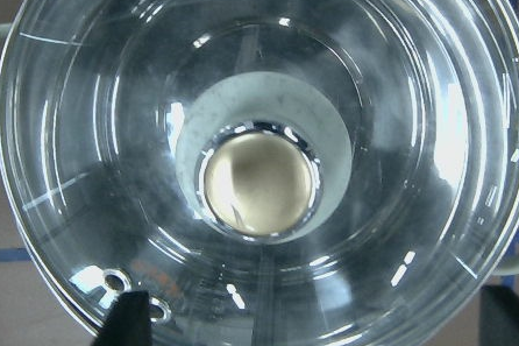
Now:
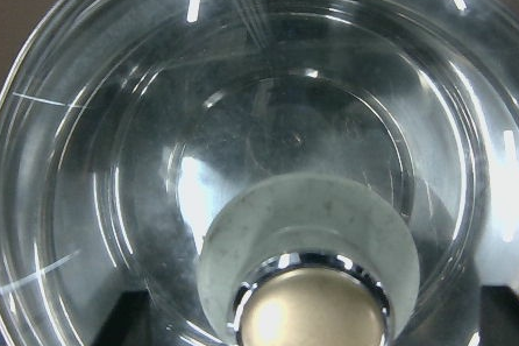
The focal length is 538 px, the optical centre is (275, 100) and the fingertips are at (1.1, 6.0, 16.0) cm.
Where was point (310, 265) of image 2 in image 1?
[261, 131]
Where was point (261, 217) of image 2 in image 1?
[227, 106]
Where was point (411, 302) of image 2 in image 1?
[343, 182]
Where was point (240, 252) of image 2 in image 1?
[209, 134]
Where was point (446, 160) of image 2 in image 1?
[400, 104]
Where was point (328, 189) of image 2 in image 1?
[281, 85]
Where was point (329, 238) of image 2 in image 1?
[278, 116]
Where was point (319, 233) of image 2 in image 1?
[270, 112]
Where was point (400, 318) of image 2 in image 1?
[333, 191]
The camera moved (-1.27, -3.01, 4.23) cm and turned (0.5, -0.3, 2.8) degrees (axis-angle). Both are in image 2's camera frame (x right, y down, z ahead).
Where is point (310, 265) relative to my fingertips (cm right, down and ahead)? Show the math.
In image 1: (261, 131)
Lens distortion: small
Corrected for the turn = (261, 131) rotated by (-0.5, 0.3, -2.8) degrees = (265, 136)
Disparity in y = 136 - 265 = -129 px
Pixels from centre = 136 - 100 = 36 px
Depth = (focal length * move down - pixels from centre * move ahead) / disparity = (538 * (-3.01) - 36 * 4.23) / (-129) = (-1619.38 - 152.28) / (-129) = -1771.66 / (-129) = 13.7 cm
Right of the camera = (x - centre x) * depth / focal length = (310 - 275) * 13.7 / 538 = 0.9 cm
Down from the camera = (y - centre y) * depth / focal length = (265 - 100) * 13.7 / 538 = 4.2 cm
From the fingertips = (right, down, depth) - fingertips = (0.9, 4.2, 13.7) - (1.1, 6.0, 16.0) = (-0.2, -1.8, -2.3) cm
Between the fingers? no
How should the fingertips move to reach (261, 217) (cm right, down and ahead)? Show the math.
In image 1: (227, 106)
Lens distortion: small
Corrected for the turn = (227, 106) rotated by (-0.5, 0.3, -2.8) degrees = (230, 113)
Disparity in y = 113 - 217 = -104 px
Pixels from centre = 113 - 100 = 13 px
Depth = (focal length * move down - pixels from centre * move ahead) / disparity = (538 * (-3.01) - 13 * 4.23) / (-104) = (-1619.38 - 54.99) / (-104) = -1674.37 / (-104) = 16.1 cm
Right of the camera = (x - centre x) * depth / focal length = (261 - 275) * 16.1 / 538 = -0.4 cm
Down from the camera = (y - centre y) * depth / focal length = (217 - 100) * 16.1 / 538 = 3.5 cm
From the fingertips = (right, down, depth) - fingertips = (-0.4, 3.5, 16.1) - (1.1, 6.0, 16.0) = (-1.5, -2.5, 0.1) cm
Between the fingers? no
